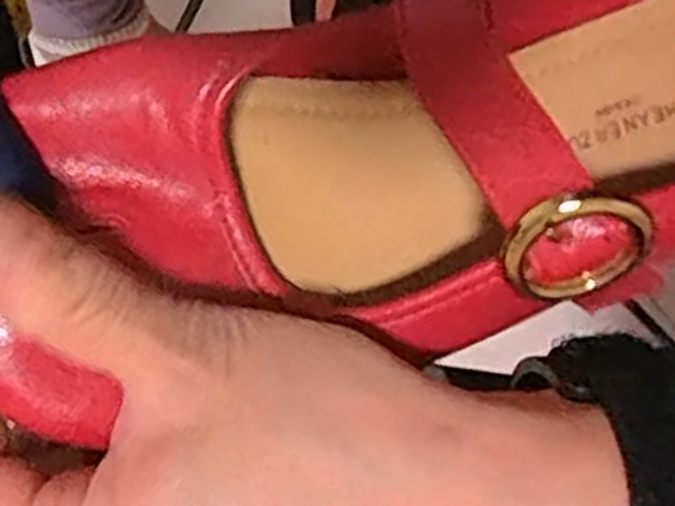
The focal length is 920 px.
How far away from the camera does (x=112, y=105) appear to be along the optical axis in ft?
0.689

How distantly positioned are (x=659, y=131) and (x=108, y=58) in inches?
5.69

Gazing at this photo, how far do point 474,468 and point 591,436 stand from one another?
0.028m

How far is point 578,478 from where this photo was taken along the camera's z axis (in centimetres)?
19.0

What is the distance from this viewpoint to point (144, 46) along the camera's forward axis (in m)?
0.211

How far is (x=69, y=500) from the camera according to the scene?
0.629 feet

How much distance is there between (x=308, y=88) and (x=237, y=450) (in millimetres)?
98

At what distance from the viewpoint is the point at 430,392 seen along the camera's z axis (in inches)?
7.73

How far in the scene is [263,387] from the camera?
0.189 meters

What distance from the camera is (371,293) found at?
0.240 meters

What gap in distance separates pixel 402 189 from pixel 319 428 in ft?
0.260

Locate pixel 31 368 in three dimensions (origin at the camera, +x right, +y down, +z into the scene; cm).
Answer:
(-6.8, 2.6, 20.0)

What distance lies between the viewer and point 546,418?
196 mm

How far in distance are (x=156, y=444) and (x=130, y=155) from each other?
0.068 meters

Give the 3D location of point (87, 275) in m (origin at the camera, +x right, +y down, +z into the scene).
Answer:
(-0.051, 0.005, 0.183)

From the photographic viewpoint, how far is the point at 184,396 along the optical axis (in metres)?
0.186

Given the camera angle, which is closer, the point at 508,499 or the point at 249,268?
the point at 508,499

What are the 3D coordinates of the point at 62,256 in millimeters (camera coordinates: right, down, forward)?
(-56, 1, 181)

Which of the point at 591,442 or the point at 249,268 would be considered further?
the point at 249,268

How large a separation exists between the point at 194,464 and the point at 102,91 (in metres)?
0.088
